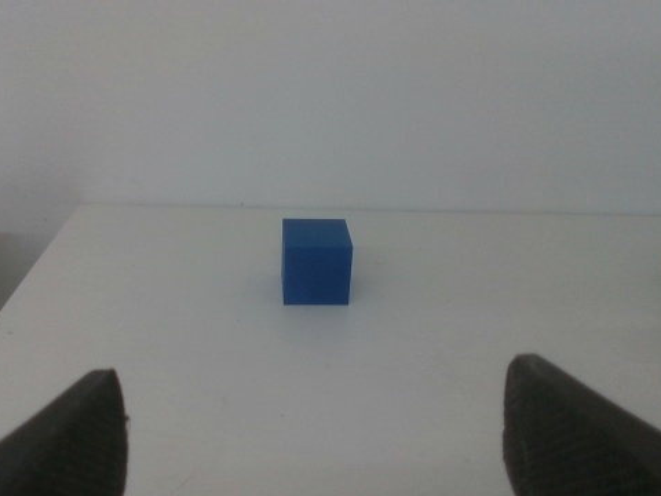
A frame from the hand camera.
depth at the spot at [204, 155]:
619 mm
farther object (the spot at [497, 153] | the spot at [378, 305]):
the spot at [497, 153]
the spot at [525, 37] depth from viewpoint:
587 mm
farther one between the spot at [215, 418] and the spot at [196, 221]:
the spot at [196, 221]
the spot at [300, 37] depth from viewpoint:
574 mm
